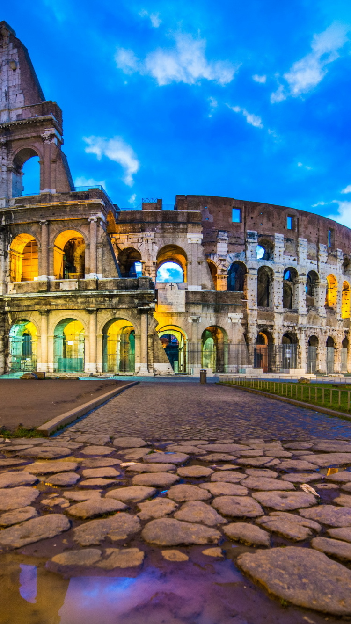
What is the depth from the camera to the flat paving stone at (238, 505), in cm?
261.9
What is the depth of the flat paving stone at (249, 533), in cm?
220.7
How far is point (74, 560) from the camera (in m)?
1.93
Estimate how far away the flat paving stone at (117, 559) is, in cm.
192.7
